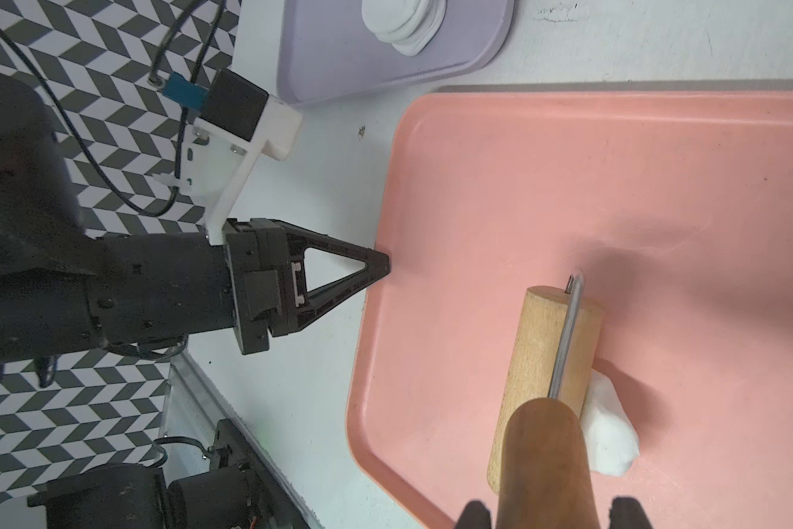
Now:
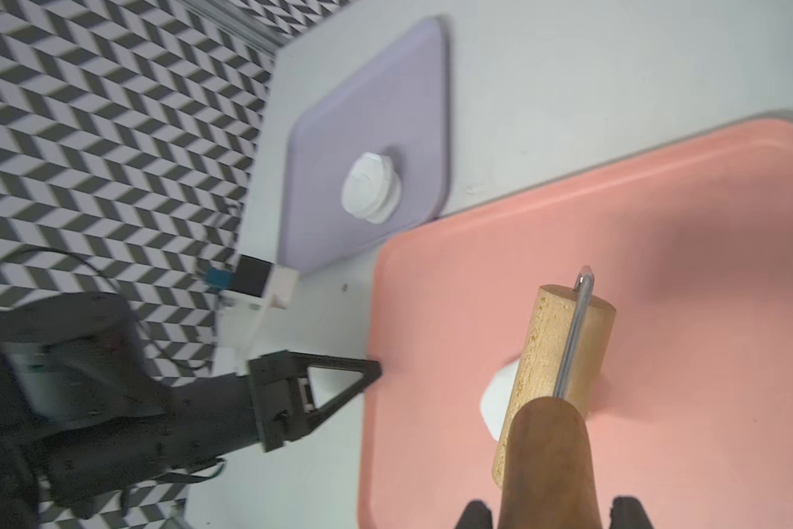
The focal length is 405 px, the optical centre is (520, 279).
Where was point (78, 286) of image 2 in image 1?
[36, 67]
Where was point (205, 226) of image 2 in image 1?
[194, 18]
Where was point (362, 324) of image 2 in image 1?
[373, 193]
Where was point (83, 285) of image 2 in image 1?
[44, 66]
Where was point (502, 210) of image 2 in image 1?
[597, 69]
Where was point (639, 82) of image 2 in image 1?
out of view
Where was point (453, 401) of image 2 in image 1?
[479, 327]
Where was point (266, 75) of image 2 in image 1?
out of view
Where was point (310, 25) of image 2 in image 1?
out of view
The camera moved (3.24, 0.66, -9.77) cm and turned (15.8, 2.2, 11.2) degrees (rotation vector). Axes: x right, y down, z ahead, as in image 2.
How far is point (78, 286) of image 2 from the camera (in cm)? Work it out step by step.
In image 1: (36, 67)
Lens distortion: small, but non-square pixels can throw off triangulation
Depth ≈ 55.6 cm
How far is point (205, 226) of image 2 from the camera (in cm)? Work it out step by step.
In image 1: (194, 18)
Lens distortion: small, but non-square pixels can throw off triangulation
Depth ≈ 66.7 cm
